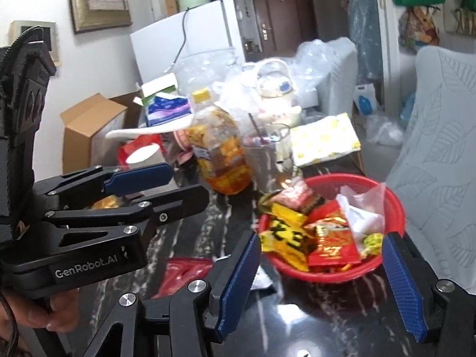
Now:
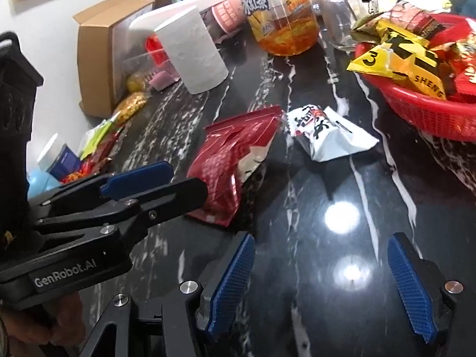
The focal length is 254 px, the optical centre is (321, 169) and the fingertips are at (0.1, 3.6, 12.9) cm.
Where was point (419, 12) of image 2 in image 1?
[304, 191]
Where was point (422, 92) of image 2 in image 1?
[290, 264]
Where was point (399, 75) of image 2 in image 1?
[277, 252]
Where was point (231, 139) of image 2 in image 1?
[184, 275]
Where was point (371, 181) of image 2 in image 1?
[268, 307]
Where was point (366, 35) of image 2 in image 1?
[268, 209]
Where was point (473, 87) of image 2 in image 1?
[321, 260]
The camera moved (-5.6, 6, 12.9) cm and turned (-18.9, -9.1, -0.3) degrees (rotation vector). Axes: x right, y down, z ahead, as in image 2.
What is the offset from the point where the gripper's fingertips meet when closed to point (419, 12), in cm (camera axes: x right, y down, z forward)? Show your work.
Same point in image 1: (304, 191)
Lens distortion: too large to triangulate
Estimated depth ≈ 17.6 cm
Right of the camera ≈ 8.5 cm
Down from the camera ≈ -13.5 cm
Offset = (right, down, depth) − fingertips = (8.5, -13.5, 17.6) − (0.1, 3.6, 12.9) = (8.4, -17.1, 4.7) cm
Between the fingers? no
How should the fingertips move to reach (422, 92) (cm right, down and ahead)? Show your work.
Same point in image 1: (290, 264)
Lens distortion: too large to triangulate
Estimated depth ≈ 15.0 cm
Right of the camera ≈ 6.5 cm
Down from the camera ≈ -5.0 cm
Offset = (right, down, depth) − fingertips = (6.5, -5.0, 15.0) − (0.1, 3.6, 12.9) = (6.4, -8.6, 2.1) cm
Between the fingers? no
